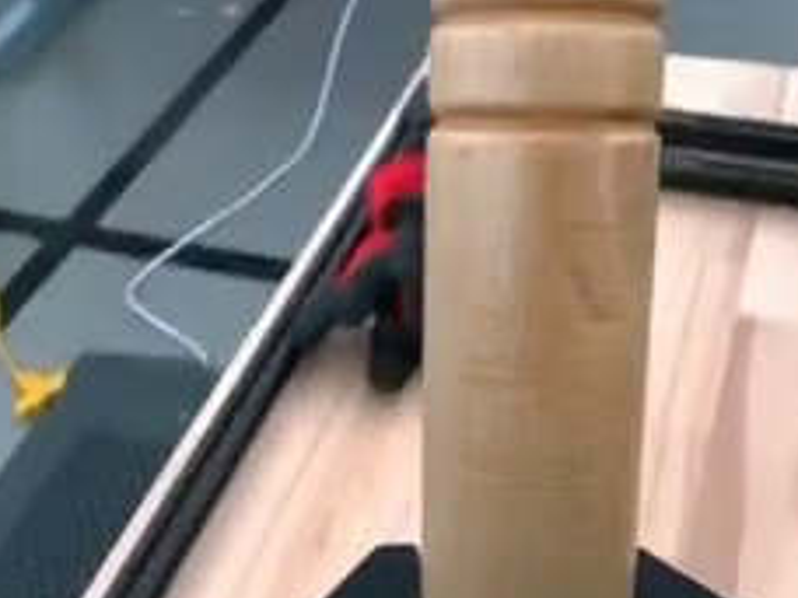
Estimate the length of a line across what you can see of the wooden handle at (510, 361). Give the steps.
Physical size: about 1.6 cm
Opposite edges: (423, 360), (640, 364)
Size in the image = sqrt((640 - 423)^2 + (364 - 360)^2) = 217 px
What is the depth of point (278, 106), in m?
2.523
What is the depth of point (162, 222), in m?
2.247
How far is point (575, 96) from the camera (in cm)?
7.8
